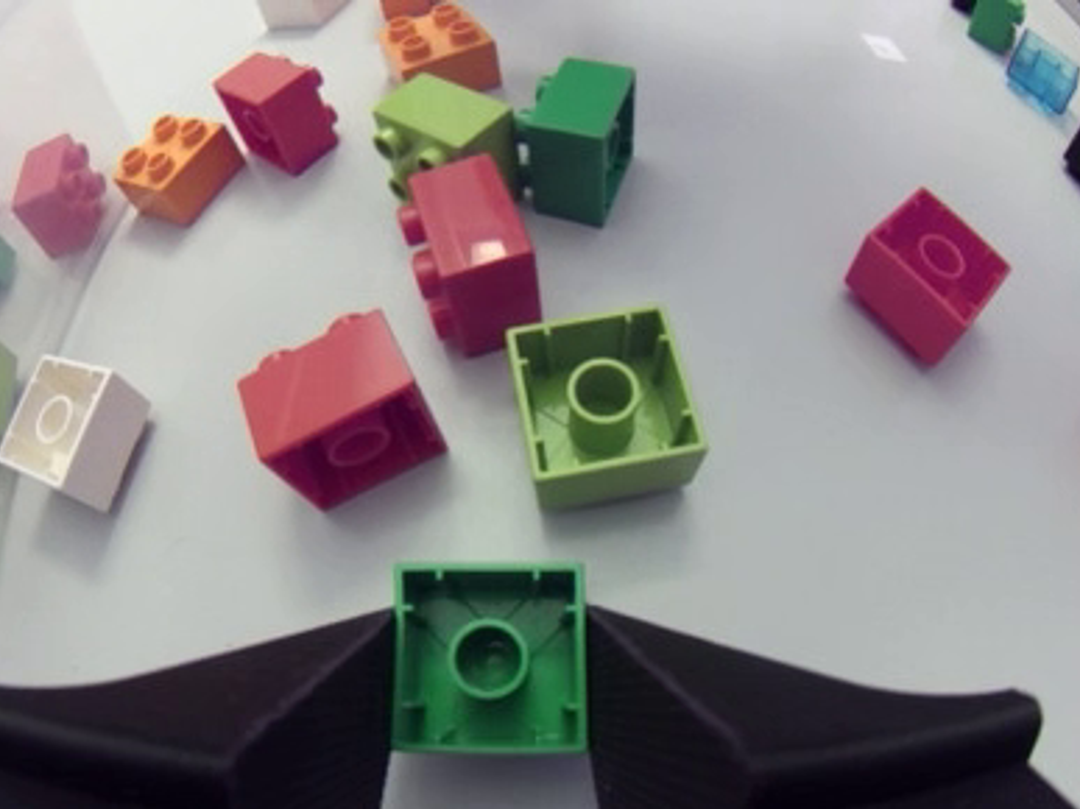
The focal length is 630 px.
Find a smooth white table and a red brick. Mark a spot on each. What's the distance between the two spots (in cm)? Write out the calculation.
Smooth white table: at (821, 503), depth ~ 12.1 cm
Red brick: at (341, 408), depth ~ 10.8 cm
Gap across the image ~ 9.8 cm
Depth gap = 12.1 - 10.8 = 1.3 cm
Distance = sqrt(gap across the image**2 + depth gap**2) = sqrt(9.8**2 + 1.3**2) = 9.9 cm
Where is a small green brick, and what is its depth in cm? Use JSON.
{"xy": [489, 665], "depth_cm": 10.1}
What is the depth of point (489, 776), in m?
0.111
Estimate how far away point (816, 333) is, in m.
0.136
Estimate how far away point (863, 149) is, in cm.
15.7
